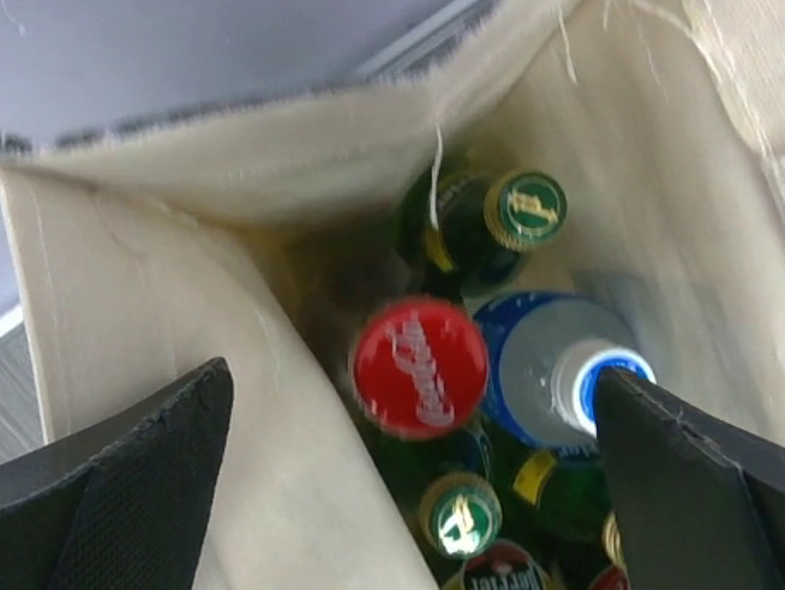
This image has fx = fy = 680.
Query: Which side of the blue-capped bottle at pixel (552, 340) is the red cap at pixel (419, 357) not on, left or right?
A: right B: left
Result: A
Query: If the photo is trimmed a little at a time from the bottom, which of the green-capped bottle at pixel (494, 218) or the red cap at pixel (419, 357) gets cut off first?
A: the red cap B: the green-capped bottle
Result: A
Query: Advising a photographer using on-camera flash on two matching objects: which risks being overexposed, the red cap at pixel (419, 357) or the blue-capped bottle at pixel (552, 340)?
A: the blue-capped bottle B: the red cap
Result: B
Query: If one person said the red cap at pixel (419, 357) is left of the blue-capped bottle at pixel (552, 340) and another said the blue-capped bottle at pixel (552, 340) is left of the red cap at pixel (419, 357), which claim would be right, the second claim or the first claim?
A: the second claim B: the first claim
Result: B
